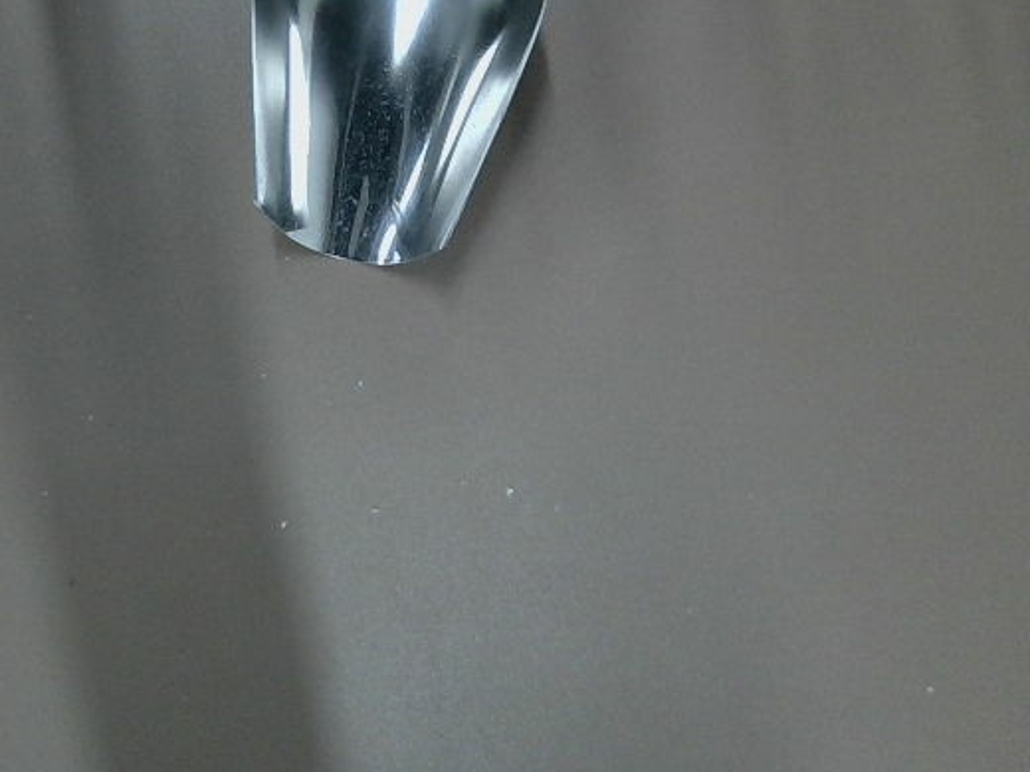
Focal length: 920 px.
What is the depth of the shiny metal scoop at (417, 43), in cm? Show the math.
Real span ≈ 9.3 cm
Endpoints: (254, 43), (531, 43)
Apparent span = 531 - 254 = 277 px
Depth = focal length * real span / apparent span = 920 * 9.3 / 277 = 30.9 cm
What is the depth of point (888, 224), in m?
0.333
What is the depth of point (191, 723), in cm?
34.5
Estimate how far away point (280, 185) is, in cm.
32.0
